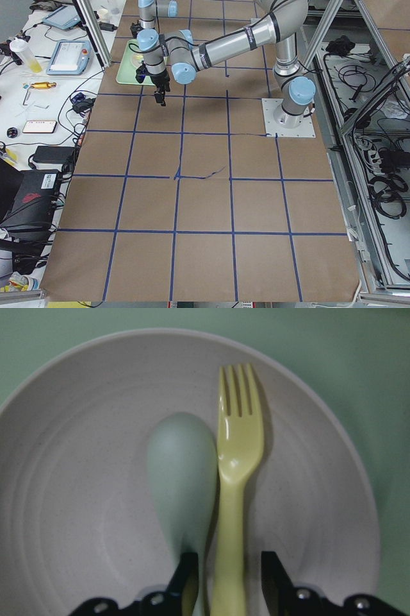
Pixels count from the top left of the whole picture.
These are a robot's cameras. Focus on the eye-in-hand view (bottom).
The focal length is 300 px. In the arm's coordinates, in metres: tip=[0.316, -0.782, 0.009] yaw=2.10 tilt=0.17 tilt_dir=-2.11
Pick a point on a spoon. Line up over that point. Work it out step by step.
Spoon: pixel (181, 468)
Where the gripper would land: (228, 570)
Gap right in the image ≈ -0.022 m
Gap up in the image ≈ 0.055 m
Image right, in the arm's axes = (cos(yaw), sin(yaw)) = (cos(2.10), sin(2.10)) = (-0.505, 0.863)
Image up, in the arm's axes = (-sin(yaw), cos(yaw)) = (-0.863, -0.505)
Move = gap right × image right + gap up × image up = -0.022 × (-0.505, 0.863) + 0.055 × (-0.863, -0.505) = (-0.036, -0.047) m
Goal = tip + move = (0.316, -0.782) + (-0.036, -0.047) = (0.280, -0.829) m
Length of the move = √((-0.036)² + (-0.047)²) = 0.059 m
Lined up already (within 0.02 m)? 0.059 ≥ 0.02, so no
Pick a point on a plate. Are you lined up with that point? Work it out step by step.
Plate: pixel (77, 500)
Where the gripper would land: (228, 570)
Gap right in the image ≈ -0.081 m
Gap up in the image ≈ 0.039 m
Image right, in the arm's axes = (cos(yaw), sin(yaw)) = (cos(2.10), sin(2.10)) = (-0.505, 0.863)
Image up, in the arm's axes = (-sin(yaw), cos(yaw)) = (-0.863, -0.505)
Move = gap right × image right + gap up × image up = -0.081 × (-0.505, 0.863) + 0.039 × (-0.863, -0.505) = (0.007, -0.090) m
Goal = tip + move = (0.316, -0.782) + (0.007, -0.090) = (0.323, -0.872) m
Length of the move = √(0.007² + (-0.090)²) = 0.090 m
Lined up (within 0.02 m)? 0.090 ≥ 0.02, so no
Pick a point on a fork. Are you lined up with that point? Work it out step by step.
Fork: pixel (239, 446)
Where the gripper would land: (228, 570)
Gap right in the image ≈ 0.007 m
Gap up in the image ≈ 0.065 m
Image right, in the arm's axes = (cos(yaw), sin(yaw)) = (cos(2.10), sin(2.10)) = (-0.505, 0.863)
Image up, in the arm's axes = (-sin(yaw), cos(yaw)) = (-0.863, -0.505)
Move = gap right × image right + gap up × image up = 0.007 × (-0.505, 0.863) + 0.065 × (-0.863, -0.505) = (-0.060, -0.027) m
Goal = tip + move = (0.316, -0.782) + (-0.060, -0.027) = (0.256, -0.809) m
Length of the move = √((-0.060)² + (-0.027)²) = 0.066 m
Lined up (within 0.02 m)? 0.066 ≥ 0.02, so no
